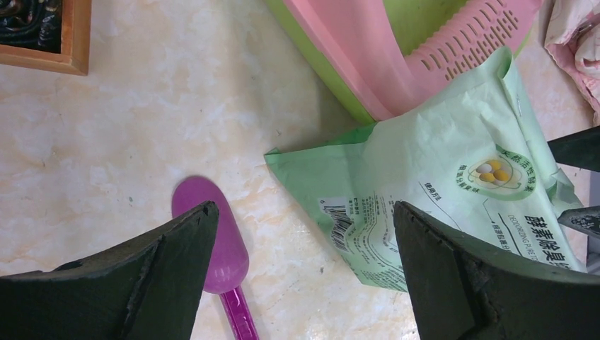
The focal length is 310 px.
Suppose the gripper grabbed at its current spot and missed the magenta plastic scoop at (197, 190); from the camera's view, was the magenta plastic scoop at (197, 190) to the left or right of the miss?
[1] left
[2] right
1
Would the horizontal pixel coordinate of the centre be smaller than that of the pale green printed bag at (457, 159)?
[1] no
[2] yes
2
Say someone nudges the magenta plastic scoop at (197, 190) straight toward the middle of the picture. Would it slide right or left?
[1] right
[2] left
1
